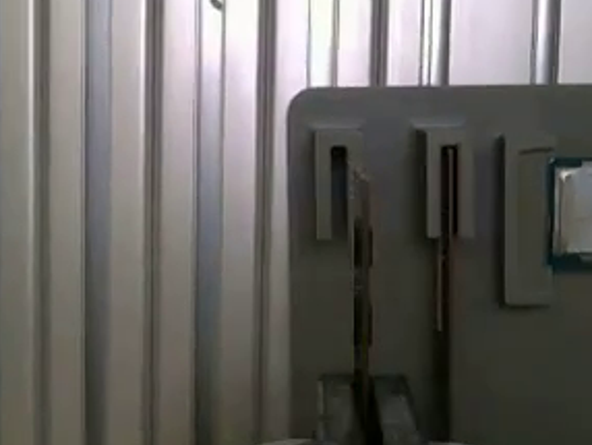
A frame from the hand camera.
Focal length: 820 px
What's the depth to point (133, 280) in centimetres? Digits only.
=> 30
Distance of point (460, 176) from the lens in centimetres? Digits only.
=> 26
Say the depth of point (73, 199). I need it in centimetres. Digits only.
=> 29
